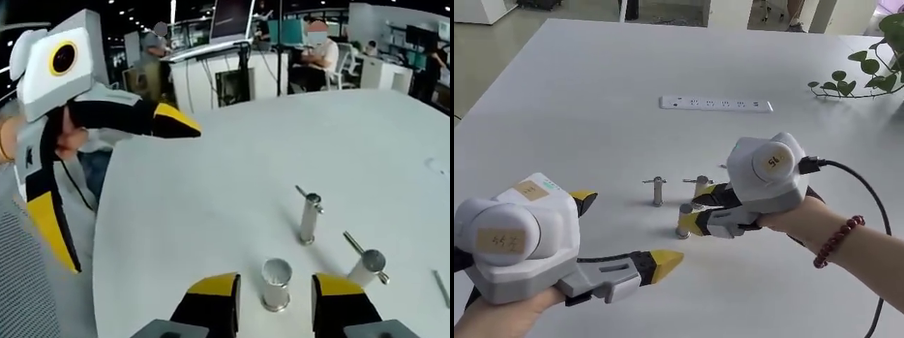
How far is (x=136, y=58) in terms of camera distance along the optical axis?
12.024 ft

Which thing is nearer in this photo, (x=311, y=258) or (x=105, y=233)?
(x=311, y=258)

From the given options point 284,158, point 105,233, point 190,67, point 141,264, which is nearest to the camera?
point 141,264

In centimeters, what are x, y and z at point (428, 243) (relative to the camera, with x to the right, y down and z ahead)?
(23.7, 8.7, 14.0)

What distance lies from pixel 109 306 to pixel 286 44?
1.974 meters

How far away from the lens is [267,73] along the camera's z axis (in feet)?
6.345

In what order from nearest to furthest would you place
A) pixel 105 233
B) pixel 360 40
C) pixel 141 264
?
pixel 141 264
pixel 105 233
pixel 360 40

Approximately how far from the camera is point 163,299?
16.5 centimetres

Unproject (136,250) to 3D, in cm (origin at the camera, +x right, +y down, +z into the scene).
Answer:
(-11.0, 9.3, 21.7)

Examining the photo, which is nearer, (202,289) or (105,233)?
(202,289)

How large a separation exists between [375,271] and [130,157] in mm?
440

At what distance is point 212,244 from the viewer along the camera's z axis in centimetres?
21.1

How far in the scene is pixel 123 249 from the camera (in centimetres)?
22.0

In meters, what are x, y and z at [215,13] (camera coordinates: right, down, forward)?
(-0.083, -0.693, 0.723)

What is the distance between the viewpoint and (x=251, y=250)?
0.198 m

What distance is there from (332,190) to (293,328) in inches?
7.23

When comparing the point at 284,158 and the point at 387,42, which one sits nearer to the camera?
the point at 284,158

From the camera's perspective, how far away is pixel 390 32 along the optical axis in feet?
8.498

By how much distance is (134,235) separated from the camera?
23.5cm

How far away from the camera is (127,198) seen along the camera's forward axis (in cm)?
29.7

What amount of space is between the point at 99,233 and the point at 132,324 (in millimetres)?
146

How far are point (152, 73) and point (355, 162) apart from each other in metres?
3.546

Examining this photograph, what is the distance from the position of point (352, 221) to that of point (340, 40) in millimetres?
5176
